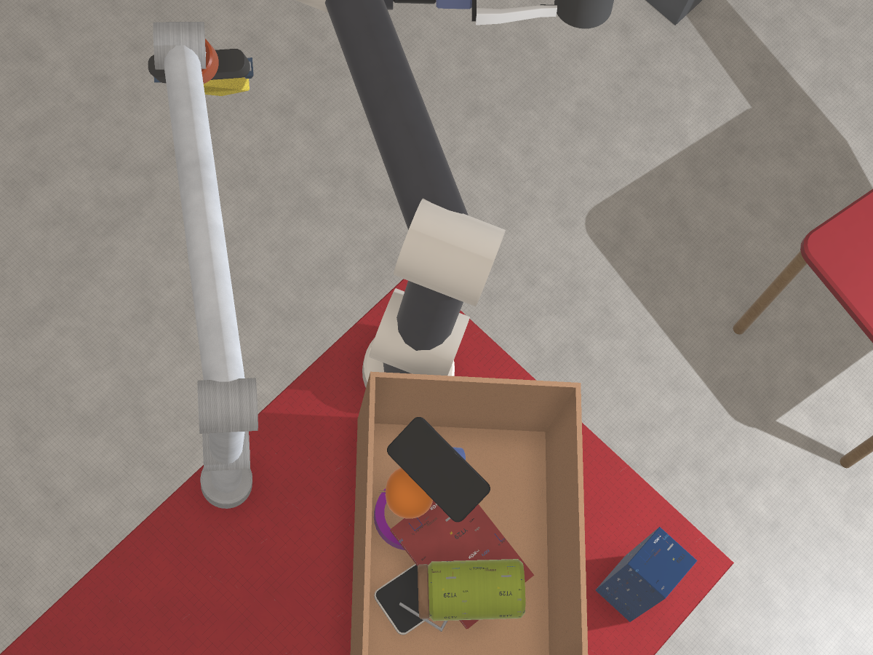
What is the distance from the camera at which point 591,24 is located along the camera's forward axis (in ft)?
7.08

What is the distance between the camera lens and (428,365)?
208.7 cm

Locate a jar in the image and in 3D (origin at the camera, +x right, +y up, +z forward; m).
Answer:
(471, 589), at (0.049, -0.367, 2.040)

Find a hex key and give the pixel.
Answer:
(425,619)

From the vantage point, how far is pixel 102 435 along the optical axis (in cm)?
305.7

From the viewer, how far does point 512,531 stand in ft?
7.24

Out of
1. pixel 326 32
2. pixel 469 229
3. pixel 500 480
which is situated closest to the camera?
pixel 469 229

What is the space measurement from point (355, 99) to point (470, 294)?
1.63 m

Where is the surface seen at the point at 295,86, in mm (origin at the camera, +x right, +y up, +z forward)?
(-331, 564, 3413)

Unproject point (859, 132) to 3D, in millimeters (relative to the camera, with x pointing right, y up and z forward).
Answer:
(1036, 476, 3571)

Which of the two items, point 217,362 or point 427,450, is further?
point 427,450

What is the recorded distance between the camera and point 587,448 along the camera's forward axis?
227.2 centimetres

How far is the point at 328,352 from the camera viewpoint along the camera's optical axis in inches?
89.49

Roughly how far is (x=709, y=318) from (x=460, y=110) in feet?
2.50

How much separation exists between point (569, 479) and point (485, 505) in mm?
187

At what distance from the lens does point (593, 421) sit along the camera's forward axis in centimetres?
321.1

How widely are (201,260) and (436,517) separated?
2.177 ft

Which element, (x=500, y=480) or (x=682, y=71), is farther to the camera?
(x=682, y=71)

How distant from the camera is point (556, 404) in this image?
2.14 metres
